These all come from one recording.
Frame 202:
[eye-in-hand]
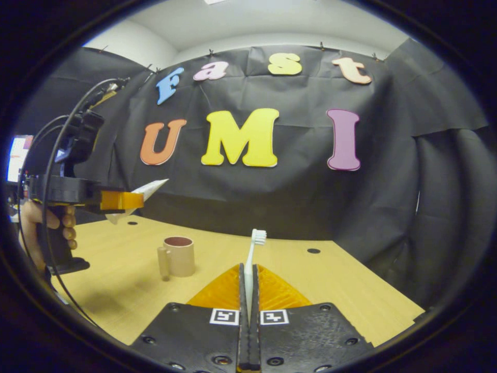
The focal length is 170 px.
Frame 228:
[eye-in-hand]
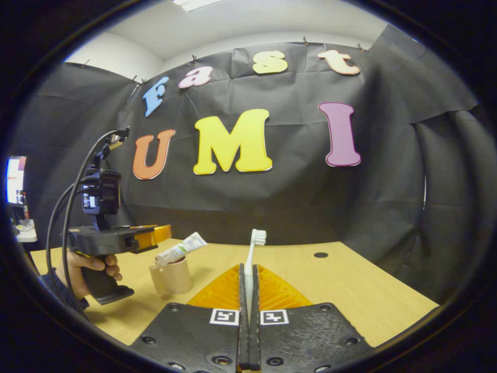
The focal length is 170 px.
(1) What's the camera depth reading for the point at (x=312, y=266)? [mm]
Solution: Around 433mm.
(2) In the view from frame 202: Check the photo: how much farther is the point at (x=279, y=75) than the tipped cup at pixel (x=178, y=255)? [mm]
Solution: Around 409mm.
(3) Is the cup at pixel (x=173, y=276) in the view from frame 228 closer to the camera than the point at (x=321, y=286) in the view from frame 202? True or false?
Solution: True.
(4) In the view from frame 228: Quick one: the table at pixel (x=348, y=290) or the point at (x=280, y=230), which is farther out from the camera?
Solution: The point at (x=280, y=230).
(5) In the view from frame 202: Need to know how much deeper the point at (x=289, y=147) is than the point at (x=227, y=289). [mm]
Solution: Around 582mm.
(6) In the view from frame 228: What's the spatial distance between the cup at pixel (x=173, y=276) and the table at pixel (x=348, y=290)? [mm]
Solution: Around 395mm.
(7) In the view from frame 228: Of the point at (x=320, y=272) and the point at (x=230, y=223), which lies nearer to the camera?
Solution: The point at (x=320, y=272).
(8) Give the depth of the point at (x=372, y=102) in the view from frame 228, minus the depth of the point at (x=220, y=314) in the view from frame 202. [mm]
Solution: 455mm.
